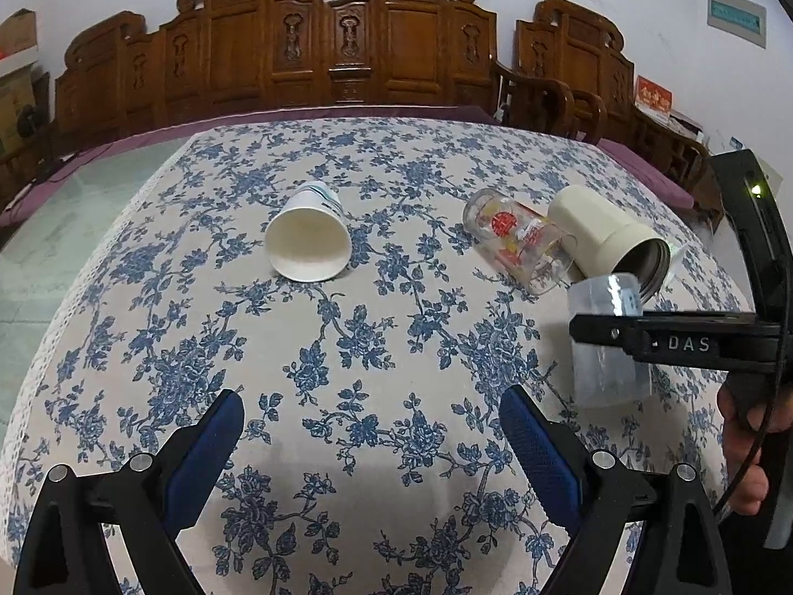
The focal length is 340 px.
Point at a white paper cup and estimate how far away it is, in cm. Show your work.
Location: (307, 243)
Opposite edges: (280, 211), (346, 265)
Apparent size = √((346 - 280)² + (265 - 211)²) = 85 px
Actual size ≈ 7.0 cm
Depth = focal length · actual size / apparent size = 340 · 7.0 / 85 = 28.0 cm
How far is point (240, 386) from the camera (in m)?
0.211
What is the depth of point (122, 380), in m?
0.202
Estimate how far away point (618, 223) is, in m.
0.238
